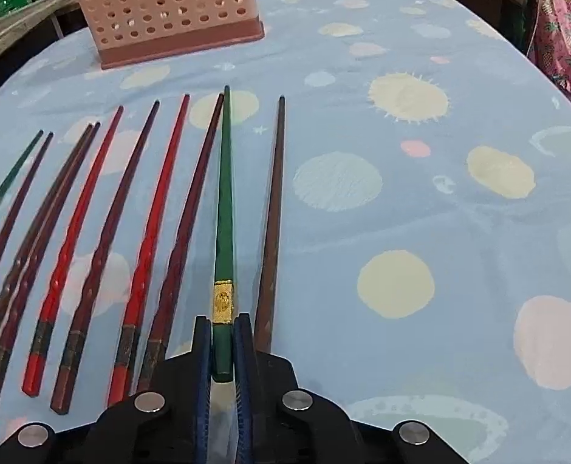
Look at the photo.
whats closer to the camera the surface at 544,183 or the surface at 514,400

the surface at 514,400

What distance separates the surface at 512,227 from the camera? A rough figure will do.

about 176 mm

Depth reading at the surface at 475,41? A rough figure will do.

about 331 mm

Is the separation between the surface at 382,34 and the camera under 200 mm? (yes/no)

no

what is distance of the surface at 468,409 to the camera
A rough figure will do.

about 123 mm

